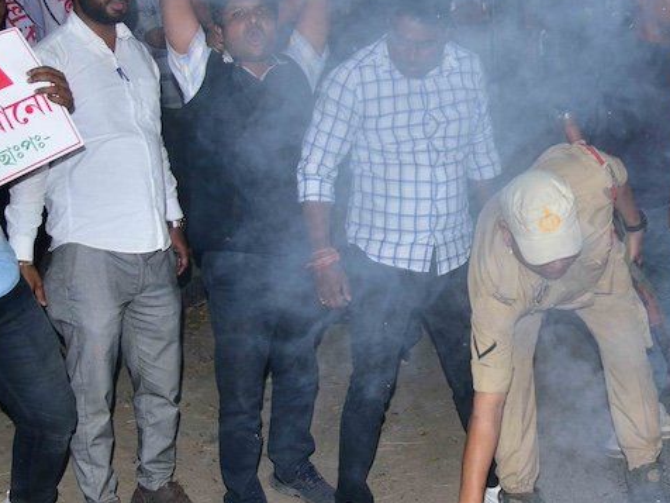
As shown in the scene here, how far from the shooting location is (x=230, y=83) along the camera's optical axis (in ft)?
12.4

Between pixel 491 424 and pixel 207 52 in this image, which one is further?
pixel 207 52

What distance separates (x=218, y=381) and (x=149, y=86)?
1.05 meters

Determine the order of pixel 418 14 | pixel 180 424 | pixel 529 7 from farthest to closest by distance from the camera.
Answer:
pixel 529 7, pixel 180 424, pixel 418 14

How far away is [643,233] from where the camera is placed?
4210mm

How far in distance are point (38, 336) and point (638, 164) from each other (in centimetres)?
263

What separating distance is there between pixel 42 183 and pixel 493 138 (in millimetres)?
1572

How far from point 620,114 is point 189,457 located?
95.6 inches

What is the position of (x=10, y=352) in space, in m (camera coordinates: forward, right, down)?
(3.24, -0.93, 0.30)

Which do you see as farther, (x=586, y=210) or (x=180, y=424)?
(x=180, y=424)

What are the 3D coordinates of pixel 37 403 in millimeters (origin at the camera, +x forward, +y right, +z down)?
(3312, -879, 464)

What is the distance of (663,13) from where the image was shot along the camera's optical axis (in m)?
4.41

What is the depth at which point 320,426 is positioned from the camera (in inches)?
192

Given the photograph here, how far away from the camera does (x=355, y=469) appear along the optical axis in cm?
359

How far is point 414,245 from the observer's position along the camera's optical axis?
358 cm

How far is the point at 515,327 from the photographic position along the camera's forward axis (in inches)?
124

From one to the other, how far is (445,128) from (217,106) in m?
0.82

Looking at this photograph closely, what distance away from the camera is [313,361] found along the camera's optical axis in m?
3.95

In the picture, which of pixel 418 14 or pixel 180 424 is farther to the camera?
pixel 180 424

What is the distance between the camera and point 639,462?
11.6 ft

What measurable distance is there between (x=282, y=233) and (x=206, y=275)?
1.01ft

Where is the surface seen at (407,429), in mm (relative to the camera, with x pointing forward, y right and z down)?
(4677, 335, 814)

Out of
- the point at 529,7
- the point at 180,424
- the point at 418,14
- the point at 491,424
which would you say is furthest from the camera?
the point at 529,7
